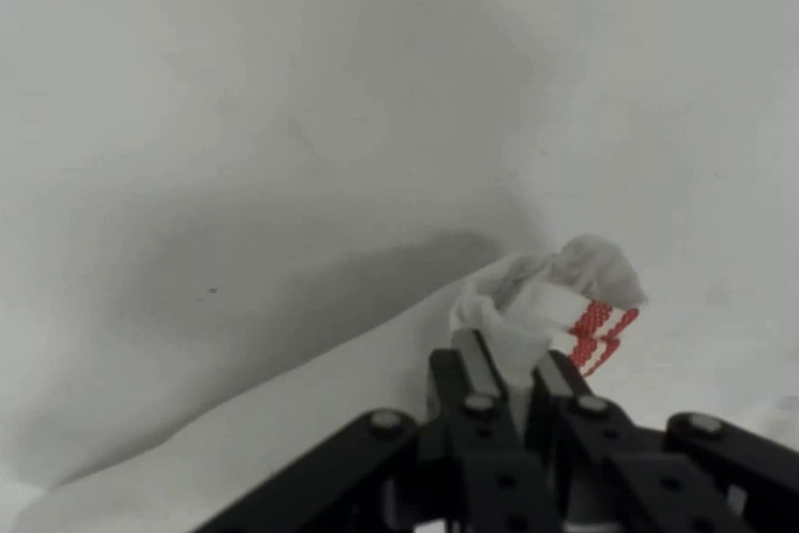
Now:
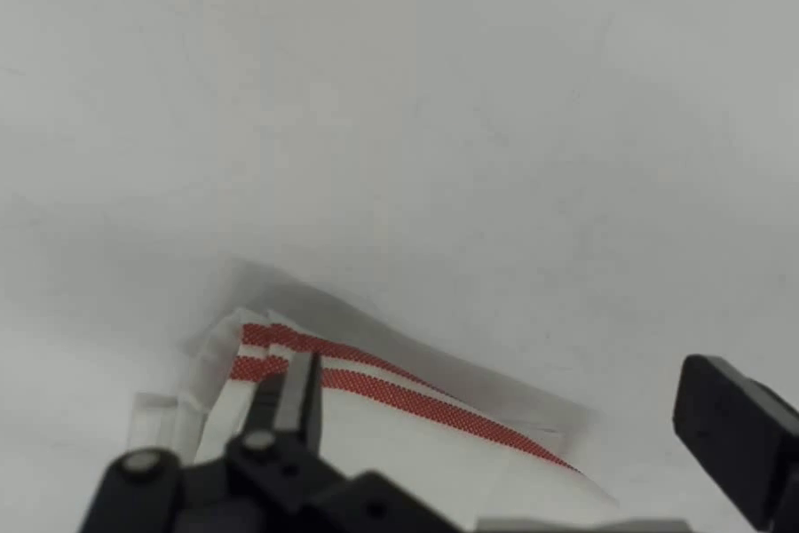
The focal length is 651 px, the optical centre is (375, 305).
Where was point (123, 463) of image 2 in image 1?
on the gripper
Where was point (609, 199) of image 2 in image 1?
out of view
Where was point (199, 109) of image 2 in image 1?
out of view
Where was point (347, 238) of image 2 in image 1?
[242, 28]
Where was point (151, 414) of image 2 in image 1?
[34, 315]
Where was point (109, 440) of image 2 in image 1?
out of view
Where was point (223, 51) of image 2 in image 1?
out of view
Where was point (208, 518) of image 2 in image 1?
on the gripper
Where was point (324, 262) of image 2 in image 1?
[217, 69]
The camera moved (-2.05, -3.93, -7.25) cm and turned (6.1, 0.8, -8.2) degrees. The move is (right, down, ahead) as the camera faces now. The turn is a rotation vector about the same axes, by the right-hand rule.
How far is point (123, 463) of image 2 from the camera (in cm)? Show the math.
Match in image 1: it moves with the camera, so can't triangulate
Depth: about 10.6 cm
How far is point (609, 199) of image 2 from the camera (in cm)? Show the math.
Match in image 1: out of view, so can't triangulate
Depth: about 29.9 cm
